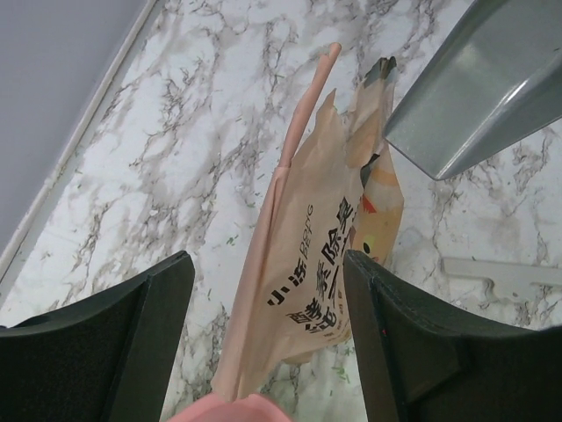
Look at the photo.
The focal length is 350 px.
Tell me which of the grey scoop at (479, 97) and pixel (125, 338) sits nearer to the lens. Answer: pixel (125, 338)
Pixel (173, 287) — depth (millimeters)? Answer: 120
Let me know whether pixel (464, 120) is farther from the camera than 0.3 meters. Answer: No
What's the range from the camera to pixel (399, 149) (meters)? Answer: 0.222
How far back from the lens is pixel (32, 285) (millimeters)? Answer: 462
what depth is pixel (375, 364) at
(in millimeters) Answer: 100
